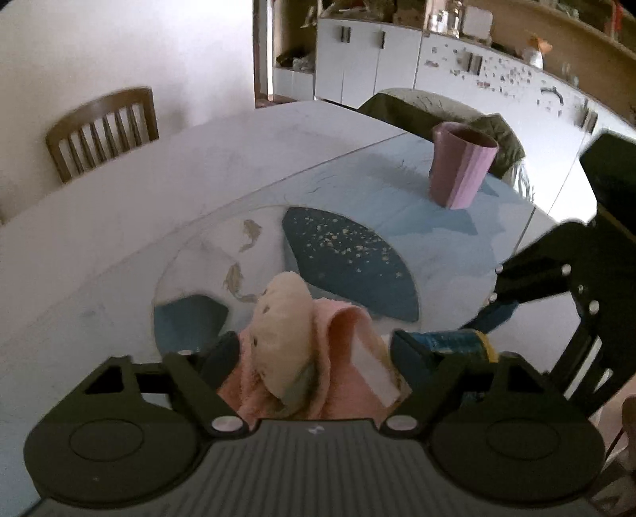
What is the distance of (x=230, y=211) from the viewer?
346 millimetres

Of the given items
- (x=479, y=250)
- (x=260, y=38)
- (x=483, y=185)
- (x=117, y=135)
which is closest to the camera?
(x=479, y=250)

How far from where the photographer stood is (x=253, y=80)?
1226 mm

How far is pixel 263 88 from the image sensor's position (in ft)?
9.061

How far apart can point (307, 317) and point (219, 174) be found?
33.4 cm

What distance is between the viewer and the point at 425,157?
477 millimetres

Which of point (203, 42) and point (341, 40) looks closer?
point (203, 42)

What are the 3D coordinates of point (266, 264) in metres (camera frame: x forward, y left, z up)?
(0.291, 0.048, 0.000)

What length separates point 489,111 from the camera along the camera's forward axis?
1490mm

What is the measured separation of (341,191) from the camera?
1.259 ft

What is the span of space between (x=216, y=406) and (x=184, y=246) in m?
0.272

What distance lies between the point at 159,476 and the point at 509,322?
1.019 feet

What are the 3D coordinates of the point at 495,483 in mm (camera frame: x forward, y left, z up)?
(35, -33, -40)

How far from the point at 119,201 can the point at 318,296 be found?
32.9cm

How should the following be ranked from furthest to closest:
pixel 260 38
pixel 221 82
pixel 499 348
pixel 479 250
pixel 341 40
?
1. pixel 260 38
2. pixel 341 40
3. pixel 221 82
4. pixel 479 250
5. pixel 499 348

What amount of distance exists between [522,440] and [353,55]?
2582 millimetres

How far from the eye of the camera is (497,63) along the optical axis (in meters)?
1.252

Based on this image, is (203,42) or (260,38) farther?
(260,38)

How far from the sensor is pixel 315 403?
5.55 inches

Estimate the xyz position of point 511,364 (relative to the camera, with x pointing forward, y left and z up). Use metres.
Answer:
(0.074, -0.061, -0.031)

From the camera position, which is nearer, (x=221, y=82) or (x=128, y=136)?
(x=128, y=136)

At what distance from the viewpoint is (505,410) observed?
0.055 metres

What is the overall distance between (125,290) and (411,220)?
335 mm
